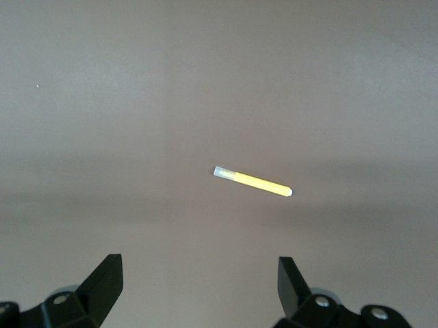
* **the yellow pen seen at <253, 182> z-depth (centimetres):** 43.4
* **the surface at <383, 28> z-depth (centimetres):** 38.2
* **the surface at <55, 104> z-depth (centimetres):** 44.1
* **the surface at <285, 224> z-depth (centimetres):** 44.9
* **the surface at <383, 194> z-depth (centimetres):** 42.7
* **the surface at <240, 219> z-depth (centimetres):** 45.3
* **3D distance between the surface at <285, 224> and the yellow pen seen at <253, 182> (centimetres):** 9.4
